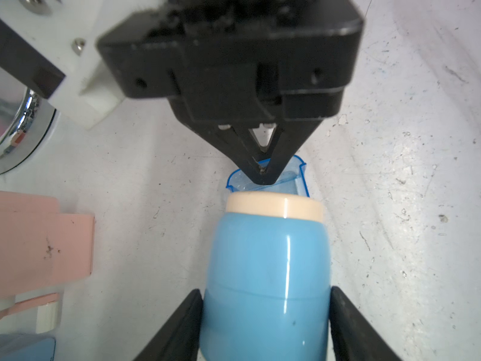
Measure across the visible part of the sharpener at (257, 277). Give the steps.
Physical size ≈ 5.0 cm
Edge pixels: (207, 275), (330, 281)
Apparent size = sqrt((330 - 207)^2 + (281 - 275)^2) = 123 px
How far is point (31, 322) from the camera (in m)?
0.172
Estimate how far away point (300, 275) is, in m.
0.073
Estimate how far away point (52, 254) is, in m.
0.144
